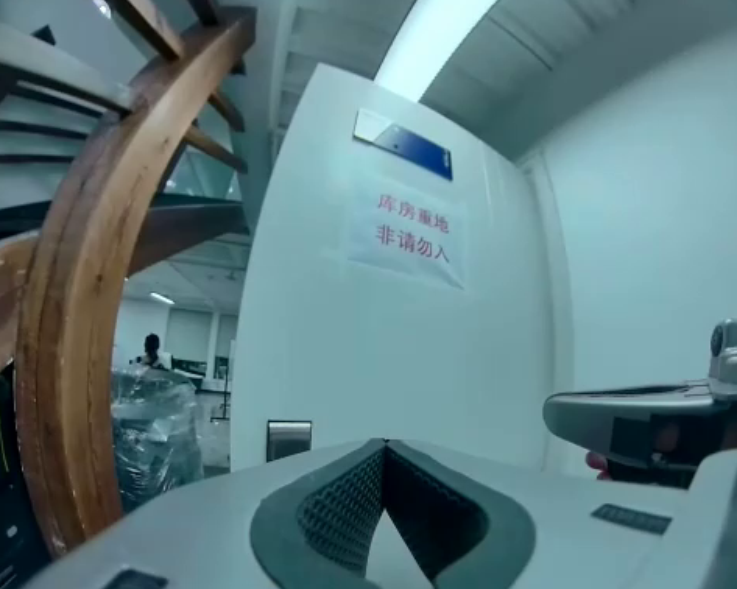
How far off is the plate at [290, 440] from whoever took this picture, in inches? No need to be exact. 12
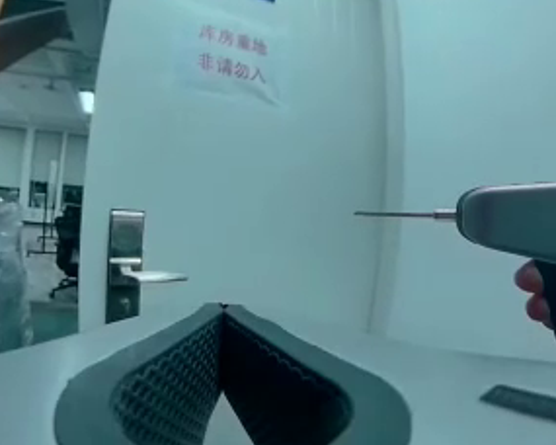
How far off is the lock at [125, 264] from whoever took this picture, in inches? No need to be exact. 22
